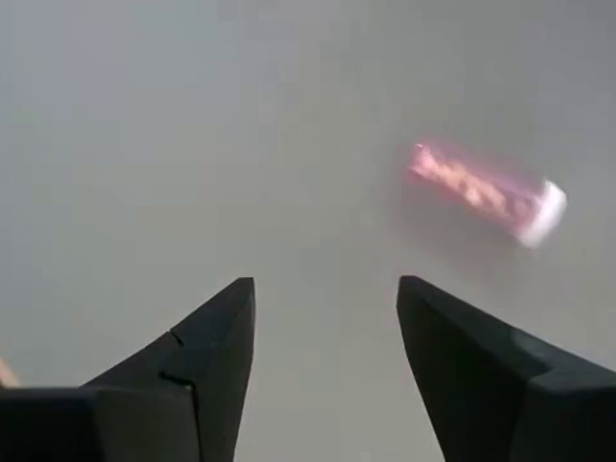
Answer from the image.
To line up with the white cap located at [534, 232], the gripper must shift right.
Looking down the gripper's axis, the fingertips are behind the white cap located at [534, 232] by 0.086 m.
